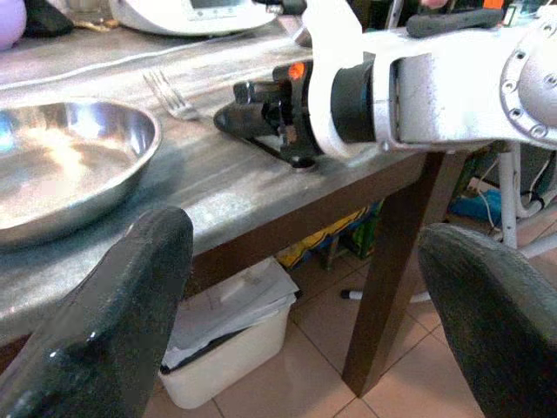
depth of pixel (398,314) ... 64 cm.
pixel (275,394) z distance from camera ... 83 cm.
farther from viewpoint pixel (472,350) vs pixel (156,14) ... Pixel (156,14).
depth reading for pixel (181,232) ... 9 cm.
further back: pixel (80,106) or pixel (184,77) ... Pixel (184,77).
